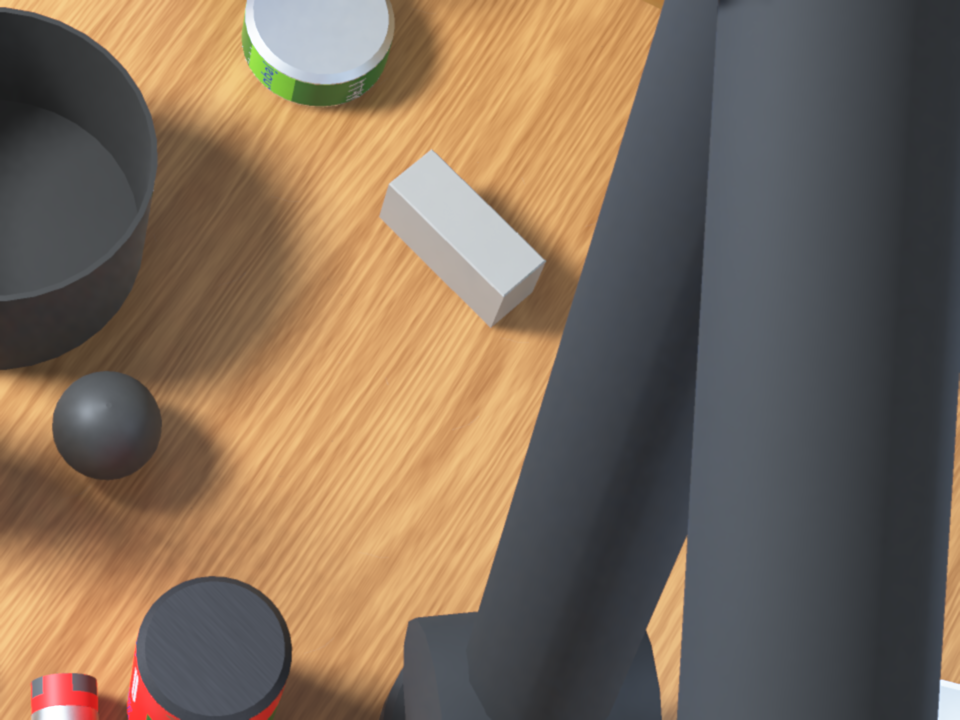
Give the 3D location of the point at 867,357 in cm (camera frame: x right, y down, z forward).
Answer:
(10.6, -0.1, 68.2)

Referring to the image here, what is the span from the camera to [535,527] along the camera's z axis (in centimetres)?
102.4

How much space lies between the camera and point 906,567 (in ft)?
2.267

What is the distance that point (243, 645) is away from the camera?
3.884 feet

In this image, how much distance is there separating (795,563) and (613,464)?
0.879ft

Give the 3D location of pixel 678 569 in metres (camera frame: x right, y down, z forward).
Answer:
(0.108, 0.114, 1.355)

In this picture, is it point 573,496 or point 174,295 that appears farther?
point 174,295

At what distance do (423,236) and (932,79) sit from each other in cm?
71.4

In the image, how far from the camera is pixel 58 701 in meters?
1.237

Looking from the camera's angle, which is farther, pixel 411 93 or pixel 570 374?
pixel 411 93

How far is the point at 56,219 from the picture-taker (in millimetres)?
1370

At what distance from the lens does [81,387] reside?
1285 mm

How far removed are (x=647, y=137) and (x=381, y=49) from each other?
2.019ft

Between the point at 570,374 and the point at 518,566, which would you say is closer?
the point at 570,374

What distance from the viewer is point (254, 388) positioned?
1355 mm

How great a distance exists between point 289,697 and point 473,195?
294 mm

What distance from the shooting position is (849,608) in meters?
0.685
